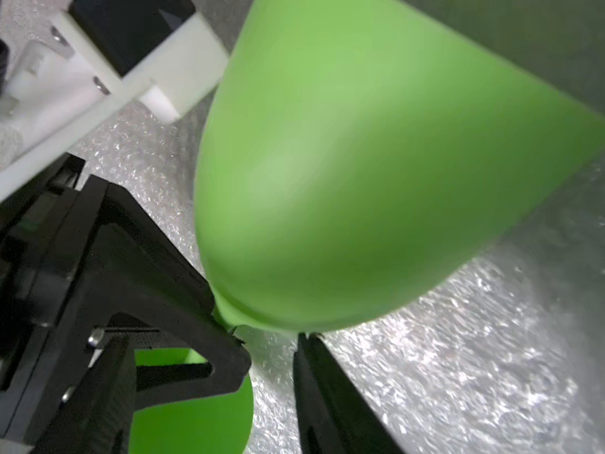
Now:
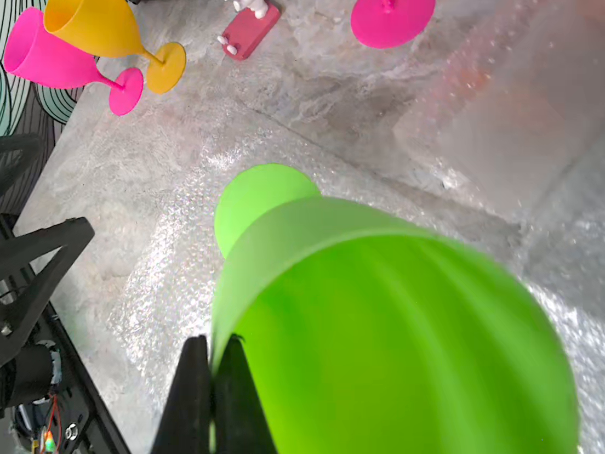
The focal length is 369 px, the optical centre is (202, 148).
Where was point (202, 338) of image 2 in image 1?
moved
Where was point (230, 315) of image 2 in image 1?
moved
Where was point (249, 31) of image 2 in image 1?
out of view
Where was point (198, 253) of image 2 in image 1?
hidden
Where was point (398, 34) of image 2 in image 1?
out of view
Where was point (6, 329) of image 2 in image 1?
moved
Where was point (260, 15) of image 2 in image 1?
out of view
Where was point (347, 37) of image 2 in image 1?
out of view
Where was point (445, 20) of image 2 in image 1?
out of view
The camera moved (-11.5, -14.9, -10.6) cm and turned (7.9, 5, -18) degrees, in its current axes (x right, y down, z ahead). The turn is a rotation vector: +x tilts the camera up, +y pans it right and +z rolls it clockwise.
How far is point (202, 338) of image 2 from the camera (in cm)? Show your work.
In image 1: it moved, so can't triangulate
Depth by eye ≈ 9.2 cm
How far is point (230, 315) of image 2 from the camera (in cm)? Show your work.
In image 1: it moved, so can't triangulate
Depth by eye ≈ 8.7 cm
